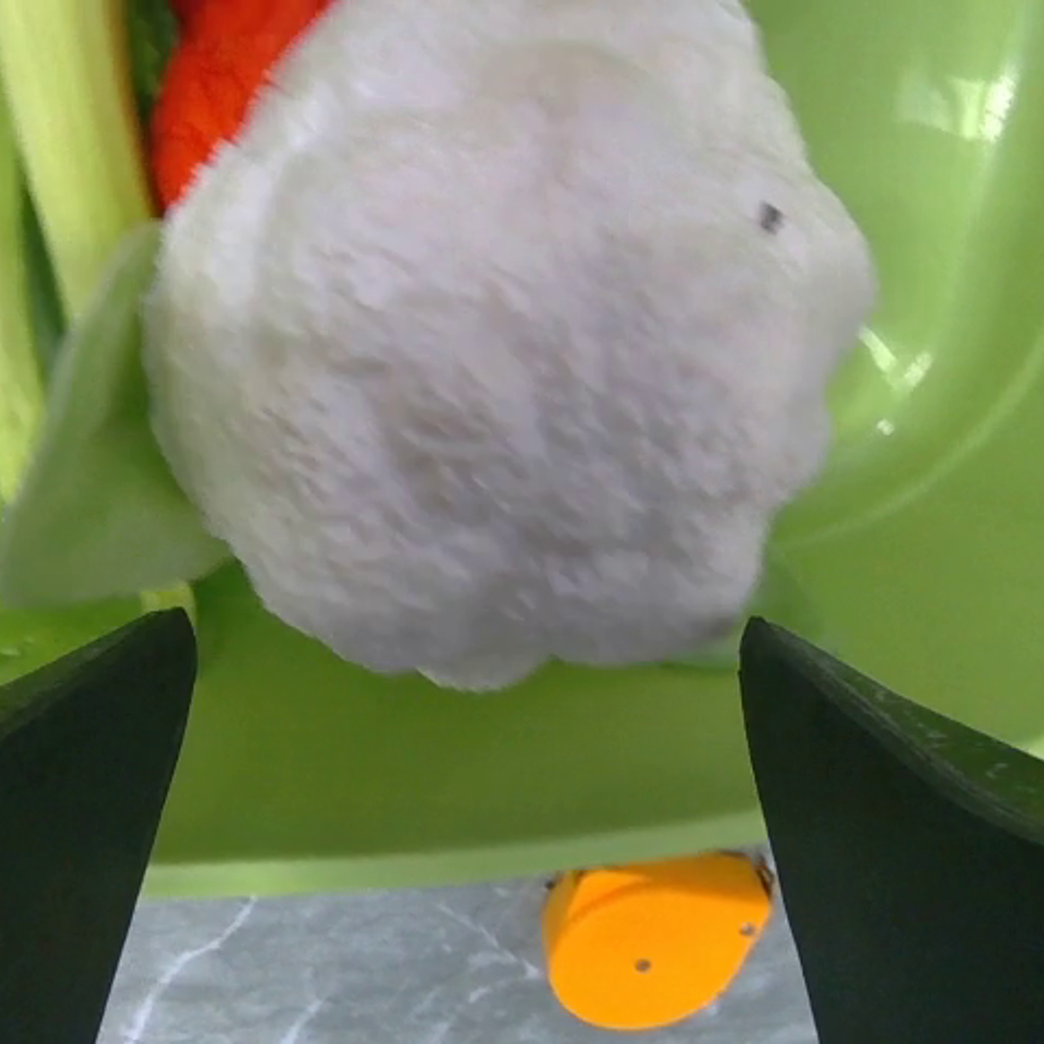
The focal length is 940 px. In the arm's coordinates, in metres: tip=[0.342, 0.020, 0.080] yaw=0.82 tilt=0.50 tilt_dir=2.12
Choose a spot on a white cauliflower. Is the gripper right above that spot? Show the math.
White cauliflower: at (510, 299)
Where the gripper would land: (466, 637)
Error right in the image ≈ 0.005 m
Error up in the image ≈ 0.055 m
Image right, in the arm's axes = (cos(yaw), sin(yaw)) = (cos(0.82), sin(0.82)) = (0.682, 0.731)
Image up, in the arm's axes = (-sin(yaw), cos(yaw)) = (-0.731, 0.682)
Move = error right * image right + error up * image up = 0.005 * (0.682, 0.731) + 0.055 * (-0.731, 0.682) = (-0.037, 0.041) m
Target = tip + move = (0.342, 0.020) + (-0.037, 0.041) = (0.305, 0.061) m
Distance to move = sqrt((-0.037)^2 + 0.041^2) = 0.055 m
Lined up (within 0.02 m)? 0.055 >= 0.02, so no
